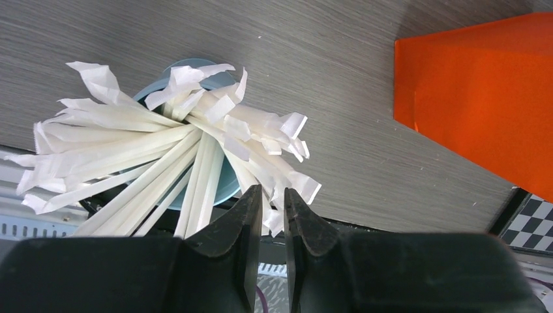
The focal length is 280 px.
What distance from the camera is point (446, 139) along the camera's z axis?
313mm

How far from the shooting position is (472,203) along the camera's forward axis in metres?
0.520

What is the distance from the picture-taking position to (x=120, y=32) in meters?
0.304

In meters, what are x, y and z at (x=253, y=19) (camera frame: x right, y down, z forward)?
(-0.027, -0.160, 0.324)

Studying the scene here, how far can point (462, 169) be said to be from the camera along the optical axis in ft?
1.574

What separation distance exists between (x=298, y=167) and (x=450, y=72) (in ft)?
0.722

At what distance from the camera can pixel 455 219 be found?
528 millimetres

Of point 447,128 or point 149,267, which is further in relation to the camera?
point 447,128

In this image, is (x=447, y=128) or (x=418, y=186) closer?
(x=447, y=128)

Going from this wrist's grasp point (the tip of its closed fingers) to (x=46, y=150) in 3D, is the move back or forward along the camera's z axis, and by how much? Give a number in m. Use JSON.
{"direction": "back", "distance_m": 0.019}

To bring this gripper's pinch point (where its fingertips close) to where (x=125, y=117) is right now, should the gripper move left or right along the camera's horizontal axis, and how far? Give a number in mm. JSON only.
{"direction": "left", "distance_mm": 84}

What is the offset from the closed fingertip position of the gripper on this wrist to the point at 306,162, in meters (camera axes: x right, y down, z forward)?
(0.046, -0.012, 0.265)

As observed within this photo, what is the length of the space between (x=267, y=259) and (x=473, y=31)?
429mm

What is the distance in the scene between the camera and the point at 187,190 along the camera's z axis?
22.4cm

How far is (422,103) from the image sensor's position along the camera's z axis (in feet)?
1.105

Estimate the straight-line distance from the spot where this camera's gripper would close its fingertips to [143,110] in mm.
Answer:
96

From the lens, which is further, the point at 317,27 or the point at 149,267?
the point at 317,27

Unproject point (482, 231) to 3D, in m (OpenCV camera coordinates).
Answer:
(0.414, 0.147, 0.559)

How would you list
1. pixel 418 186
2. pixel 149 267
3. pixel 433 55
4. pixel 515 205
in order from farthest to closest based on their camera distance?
1. pixel 515 205
2. pixel 418 186
3. pixel 433 55
4. pixel 149 267

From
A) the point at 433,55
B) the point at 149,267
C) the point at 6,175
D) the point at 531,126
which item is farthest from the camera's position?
the point at 6,175

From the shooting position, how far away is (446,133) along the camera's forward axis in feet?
1.019

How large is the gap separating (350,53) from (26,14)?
1.173 feet

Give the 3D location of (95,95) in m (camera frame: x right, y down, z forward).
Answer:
(-0.089, -0.031, 0.137)

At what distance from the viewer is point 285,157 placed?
403 mm

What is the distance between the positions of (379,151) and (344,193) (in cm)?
8.5

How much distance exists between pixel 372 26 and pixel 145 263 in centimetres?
39.2

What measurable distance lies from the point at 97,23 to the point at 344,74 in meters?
0.293
